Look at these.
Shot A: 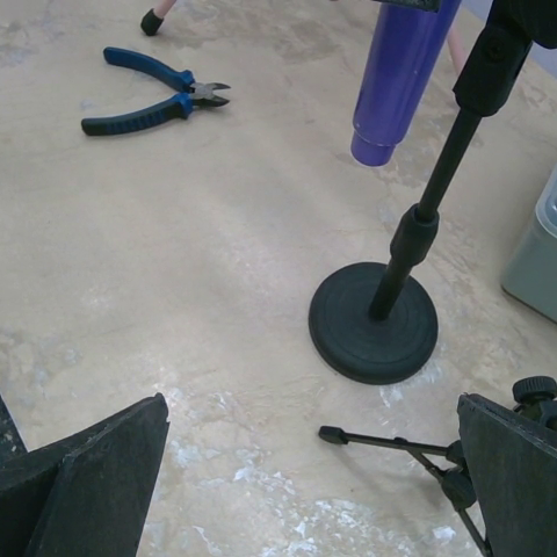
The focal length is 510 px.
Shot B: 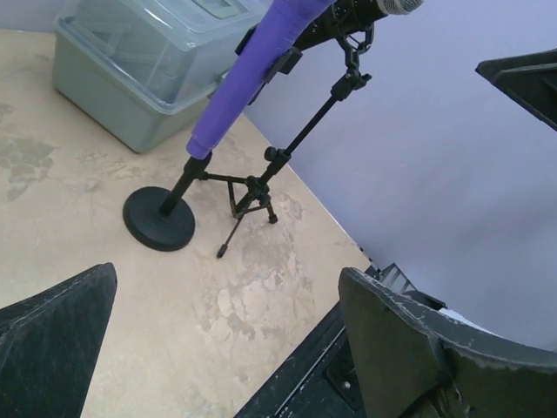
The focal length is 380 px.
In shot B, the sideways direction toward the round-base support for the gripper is left.
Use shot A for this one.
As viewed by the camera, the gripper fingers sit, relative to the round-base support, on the left.
